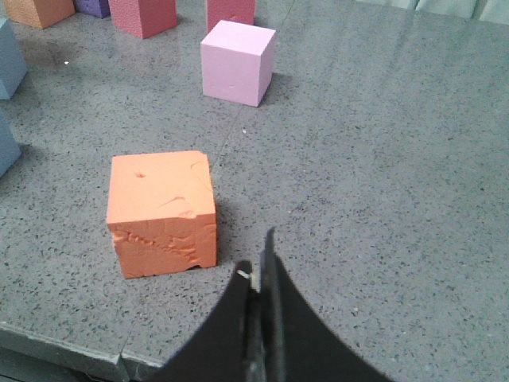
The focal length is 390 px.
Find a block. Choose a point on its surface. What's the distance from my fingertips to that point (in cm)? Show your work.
Where the fingertips would meet: at (262, 289), depth ≈ 11.7 cm
Block: at (161, 207), depth ≈ 23.7 cm
Ahead = object depth − fingertip depth = 23.7 − 11.7 = 12.0 cm
Right of the fingertips ≈ -5.7 cm
Down from the fingertips ≈ -1.7 cm
Distance = √(ahead² + right² + down²) = √(12.0² + (-5.7)² + (-1.7)²) = 13.4 cm
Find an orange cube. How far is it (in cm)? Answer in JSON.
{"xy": [41, 13], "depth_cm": 50.8}
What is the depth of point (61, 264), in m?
0.273
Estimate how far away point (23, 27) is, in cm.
51.9
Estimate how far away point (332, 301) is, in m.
0.265
